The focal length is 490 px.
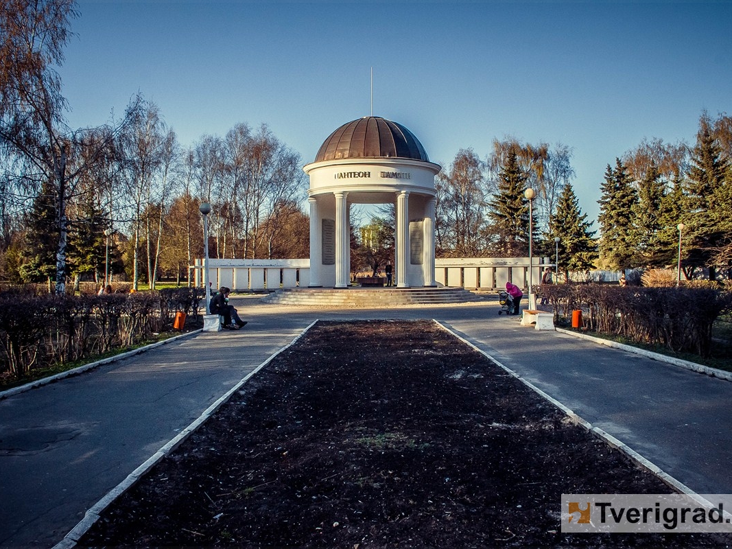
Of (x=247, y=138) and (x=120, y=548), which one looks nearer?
(x=120, y=548)

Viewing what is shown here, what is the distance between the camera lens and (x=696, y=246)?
34.2 meters

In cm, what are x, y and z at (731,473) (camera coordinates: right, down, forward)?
(325, 177, 433)

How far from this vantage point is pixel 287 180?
4686 cm

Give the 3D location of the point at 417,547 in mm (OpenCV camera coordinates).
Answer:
(348, 1850, 3321)

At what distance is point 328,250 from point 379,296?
8.68m

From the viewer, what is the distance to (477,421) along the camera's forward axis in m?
6.13

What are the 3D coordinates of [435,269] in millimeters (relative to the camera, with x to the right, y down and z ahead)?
(6050, -454, 42408)

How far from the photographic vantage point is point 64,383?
8.16m

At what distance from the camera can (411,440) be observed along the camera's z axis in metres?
5.41

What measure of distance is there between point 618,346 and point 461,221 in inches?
1544

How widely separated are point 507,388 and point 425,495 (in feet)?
13.7

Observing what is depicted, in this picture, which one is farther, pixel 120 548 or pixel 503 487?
pixel 503 487

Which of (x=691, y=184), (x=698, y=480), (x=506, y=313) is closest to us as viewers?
(x=698, y=480)

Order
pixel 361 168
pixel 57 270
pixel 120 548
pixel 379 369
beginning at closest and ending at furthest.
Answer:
pixel 120 548 → pixel 379 369 → pixel 57 270 → pixel 361 168

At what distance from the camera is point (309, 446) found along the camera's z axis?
534cm

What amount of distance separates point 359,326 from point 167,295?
634 cm

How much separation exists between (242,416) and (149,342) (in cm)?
755

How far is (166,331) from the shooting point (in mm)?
15143

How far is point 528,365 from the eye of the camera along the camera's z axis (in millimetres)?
9741

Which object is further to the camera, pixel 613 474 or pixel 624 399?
pixel 624 399

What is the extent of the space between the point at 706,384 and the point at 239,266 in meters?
35.7

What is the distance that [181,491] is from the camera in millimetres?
4267
